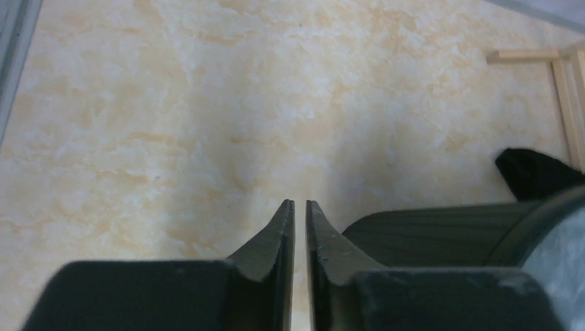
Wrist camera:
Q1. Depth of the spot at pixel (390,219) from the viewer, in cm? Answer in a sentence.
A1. From where the picture was taken, the spot at pixel (390,219) is about 33.3 cm away.

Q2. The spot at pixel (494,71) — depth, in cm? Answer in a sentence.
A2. The spot at pixel (494,71) has a depth from the camera of 49.0 cm.

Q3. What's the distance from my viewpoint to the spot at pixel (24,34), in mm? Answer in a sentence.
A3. The spot at pixel (24,34) appears at a camera distance of 355 mm.

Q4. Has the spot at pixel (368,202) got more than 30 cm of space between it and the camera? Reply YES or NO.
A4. YES

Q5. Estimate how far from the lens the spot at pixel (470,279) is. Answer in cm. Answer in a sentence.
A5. Along the camera's viewing axis, the spot at pixel (470,279) is 3.3 cm out.

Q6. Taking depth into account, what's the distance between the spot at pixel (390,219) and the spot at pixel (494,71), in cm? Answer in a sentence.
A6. A straight line from the spot at pixel (390,219) to the spot at pixel (494,71) would be 34.4 cm long.

